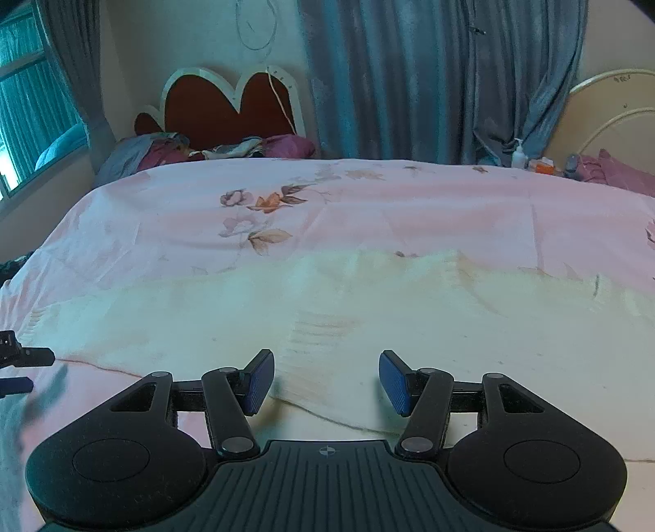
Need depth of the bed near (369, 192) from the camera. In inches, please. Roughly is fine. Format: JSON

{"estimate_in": 15}

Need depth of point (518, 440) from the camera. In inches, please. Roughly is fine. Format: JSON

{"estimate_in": 2}

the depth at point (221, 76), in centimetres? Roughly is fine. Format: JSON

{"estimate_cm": 142}

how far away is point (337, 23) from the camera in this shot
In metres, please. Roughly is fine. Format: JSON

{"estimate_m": 1.02}

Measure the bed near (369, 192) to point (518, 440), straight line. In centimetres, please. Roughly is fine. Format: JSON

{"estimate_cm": 35}

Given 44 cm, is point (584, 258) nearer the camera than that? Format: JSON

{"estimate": true}

